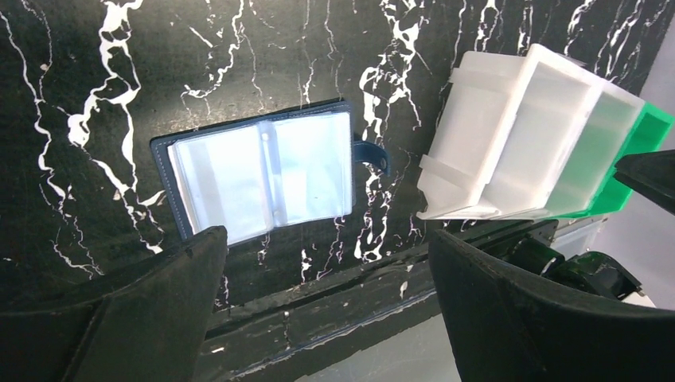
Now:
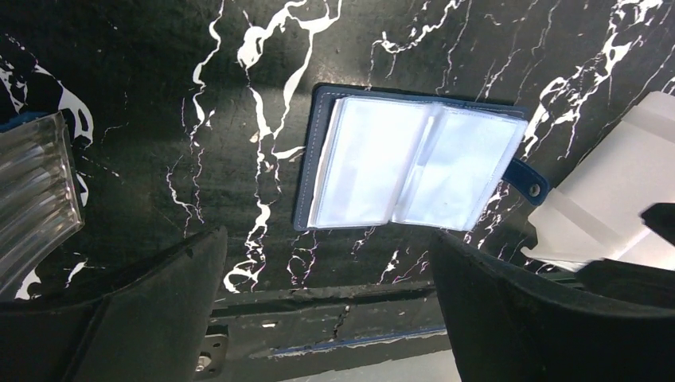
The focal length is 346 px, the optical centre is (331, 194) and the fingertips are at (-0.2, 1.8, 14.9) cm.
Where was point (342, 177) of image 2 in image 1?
[207, 203]
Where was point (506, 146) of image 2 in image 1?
[341, 136]
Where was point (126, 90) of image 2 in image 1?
out of view
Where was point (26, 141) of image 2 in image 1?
out of view
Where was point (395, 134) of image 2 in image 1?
[238, 156]
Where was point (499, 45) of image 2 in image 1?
[295, 62]
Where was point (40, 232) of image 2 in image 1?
out of view
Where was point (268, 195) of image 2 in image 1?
[153, 237]
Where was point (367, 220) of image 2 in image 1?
[251, 231]
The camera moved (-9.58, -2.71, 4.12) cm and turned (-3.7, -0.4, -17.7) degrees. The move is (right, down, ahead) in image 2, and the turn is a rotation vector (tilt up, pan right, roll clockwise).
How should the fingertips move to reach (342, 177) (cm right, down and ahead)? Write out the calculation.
Same point in image 1: (207, 203)
Lens distortion: small
Corrected for the turn = (207, 203) rotated by (3.7, 0.4, 17.7) degrees = (216, 143)
Parallax in x = 216 - 342 = -126 px
Pixels from centre = 216 - 331 = -115 px
Depth = (focal length * move right - pixels from centre * move ahead) / parallax = (346 * (-9.58) - (-115) * 4.12) / (-126) = (-3314.68 - (-473.8)) / (-126) = -2840.88 / (-126) = 22.5 cm
Right of the camera = (x - centre x) * depth / focal length = (342 - 331) * 22.5 / 346 = 0.7 cm
Down from the camera = (y - centre y) * depth / focal length = (177 - 194) * 22.5 / 346 = -1.1 cm
Offset = (right, down, depth) - fingertips = (0.7, -1.1, 22.5) - (-0.2, 1.8, 14.9) = (0.9, -2.9, 7.6) cm
Would the fingertips close on that exact spot? no
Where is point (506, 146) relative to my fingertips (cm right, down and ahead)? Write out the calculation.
Same point in image 1: (341, 136)
Lens distortion: small
Corrected for the turn = (341, 136) rotated by (3.7, 0.4, 17.7) degrees = (364, 119)
Parallax in x = 364 - 506 = -142 px
Pixels from centre = 364 - 331 = 33 px
Depth = (focal length * move right - pixels from centre * move ahead) / parallax = (346 * (-9.58) - 33 * 4.12) / (-142) = (-3314.68 - 135.96) / (-142) = -3450.64 / (-142) = 24.3 cm
Right of the camera: about 12.5 cm
Down from the camera: about -3.4 cm
Offset = (right, down, depth) - fingertips = (12.5, -3.4, 24.3) - (-0.2, 1.8, 14.9) = (12.7, -5.2, 9.4) cm
Would the fingertips close on that exact spot? no
